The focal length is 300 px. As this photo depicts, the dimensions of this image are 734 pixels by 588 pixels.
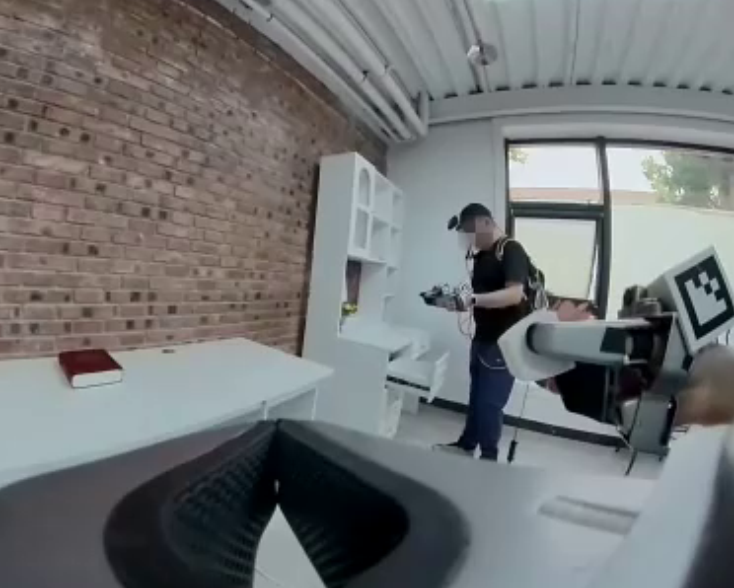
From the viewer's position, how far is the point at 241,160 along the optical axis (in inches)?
53.44

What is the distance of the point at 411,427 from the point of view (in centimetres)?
239.7

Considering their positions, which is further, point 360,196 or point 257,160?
point 360,196

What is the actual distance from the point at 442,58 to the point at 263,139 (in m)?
1.79

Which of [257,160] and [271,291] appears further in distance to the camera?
[271,291]

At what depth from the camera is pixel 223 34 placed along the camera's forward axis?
1109mm

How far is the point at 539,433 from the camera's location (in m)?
2.63

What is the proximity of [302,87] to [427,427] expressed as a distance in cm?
274.4

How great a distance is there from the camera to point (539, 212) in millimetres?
2826

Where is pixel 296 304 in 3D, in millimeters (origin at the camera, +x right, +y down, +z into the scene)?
(-460, 75, 1943)

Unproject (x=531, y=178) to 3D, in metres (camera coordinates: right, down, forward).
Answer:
(1.686, -1.106, 2.851)

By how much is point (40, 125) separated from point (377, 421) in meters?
2.13

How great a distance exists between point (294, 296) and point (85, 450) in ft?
5.10

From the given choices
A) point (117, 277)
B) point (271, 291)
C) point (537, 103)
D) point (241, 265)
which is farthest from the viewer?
point (537, 103)

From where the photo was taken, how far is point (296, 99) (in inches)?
66.71

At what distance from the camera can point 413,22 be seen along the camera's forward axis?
69.43 inches

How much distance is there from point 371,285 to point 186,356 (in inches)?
66.46

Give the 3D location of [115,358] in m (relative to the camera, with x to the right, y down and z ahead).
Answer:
(-0.901, 0.256, 0.827)

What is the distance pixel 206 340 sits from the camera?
51.19 inches

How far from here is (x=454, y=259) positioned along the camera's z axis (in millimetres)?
2854

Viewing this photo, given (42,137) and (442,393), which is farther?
(442,393)

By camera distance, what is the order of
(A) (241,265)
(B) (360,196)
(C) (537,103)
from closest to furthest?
1. (A) (241,265)
2. (B) (360,196)
3. (C) (537,103)

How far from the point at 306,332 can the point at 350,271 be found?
690mm
